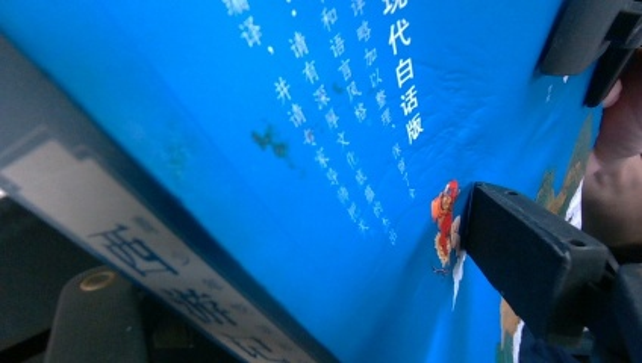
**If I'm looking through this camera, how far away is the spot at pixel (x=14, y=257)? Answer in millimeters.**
Approximately 110 millimeters.

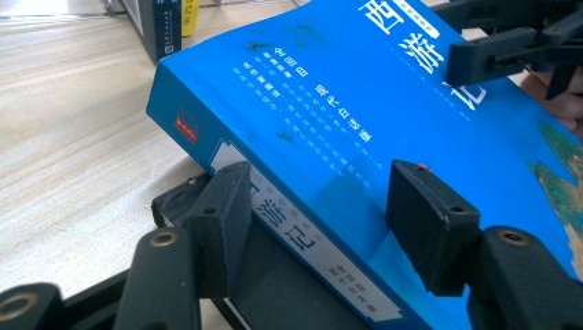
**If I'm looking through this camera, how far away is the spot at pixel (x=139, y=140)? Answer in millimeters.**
Approximately 160 millimeters.

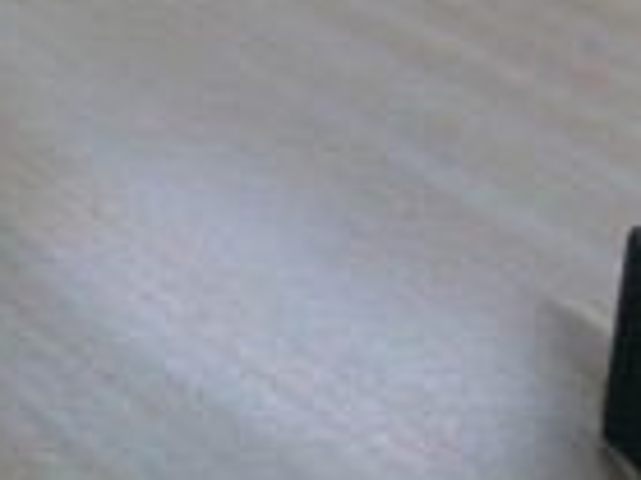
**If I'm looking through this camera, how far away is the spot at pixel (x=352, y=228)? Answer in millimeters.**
Approximately 118 millimeters.

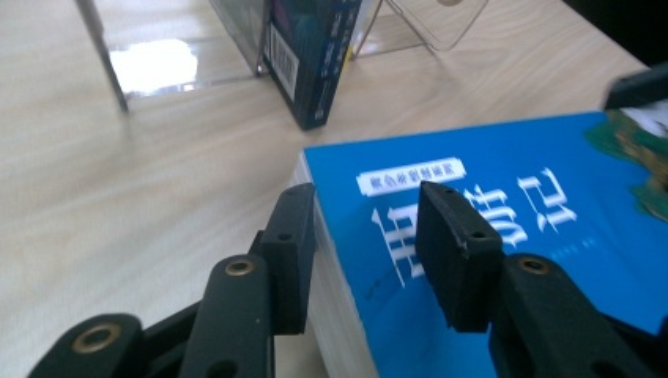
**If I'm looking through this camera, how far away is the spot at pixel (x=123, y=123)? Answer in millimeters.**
Approximately 180 millimeters.

